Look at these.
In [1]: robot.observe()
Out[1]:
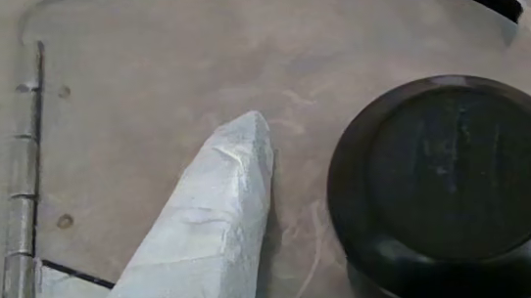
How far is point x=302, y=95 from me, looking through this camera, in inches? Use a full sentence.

Point x=302, y=95 lies at roughly 6.1 inches from the camera.

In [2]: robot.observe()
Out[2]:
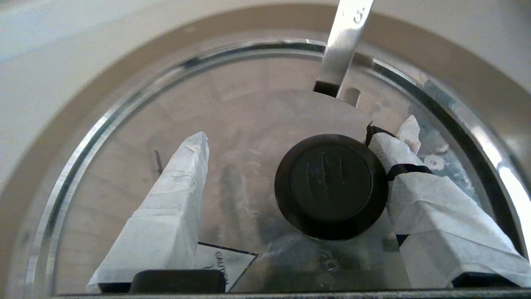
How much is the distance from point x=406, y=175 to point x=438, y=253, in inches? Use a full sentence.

The vector from point x=406, y=175 to point x=438, y=253 has a length of 1.1 inches.

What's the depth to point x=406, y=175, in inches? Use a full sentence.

The camera is separated from point x=406, y=175 by 3.6 inches.

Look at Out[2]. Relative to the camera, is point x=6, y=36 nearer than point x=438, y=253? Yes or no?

No

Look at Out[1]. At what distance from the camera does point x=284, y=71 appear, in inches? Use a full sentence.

The distance between the lens and point x=284, y=71 is 6.3 inches.

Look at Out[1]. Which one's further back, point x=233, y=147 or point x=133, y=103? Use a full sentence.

Seen from the camera, of point x=233, y=147 and point x=133, y=103 the further one is point x=133, y=103.

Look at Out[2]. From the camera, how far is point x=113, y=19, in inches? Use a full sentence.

Relative to the camera, point x=113, y=19 sits at a depth of 7.9 inches.

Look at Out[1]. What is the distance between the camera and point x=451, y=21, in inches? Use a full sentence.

Relative to the camera, point x=451, y=21 sits at a depth of 6.2 inches.

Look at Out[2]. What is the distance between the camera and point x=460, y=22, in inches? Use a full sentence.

Relative to the camera, point x=460, y=22 sits at a depth of 7.0 inches.

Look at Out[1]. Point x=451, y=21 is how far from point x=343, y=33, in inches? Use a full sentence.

The actual distance between point x=343, y=33 and point x=451, y=21 is close to 1.1 inches.

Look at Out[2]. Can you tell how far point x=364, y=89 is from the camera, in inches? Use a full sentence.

The distance between the lens and point x=364, y=89 is 5.9 inches.

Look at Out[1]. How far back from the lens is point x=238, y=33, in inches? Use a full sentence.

The camera sees point x=238, y=33 at a depth of 6.6 inches.

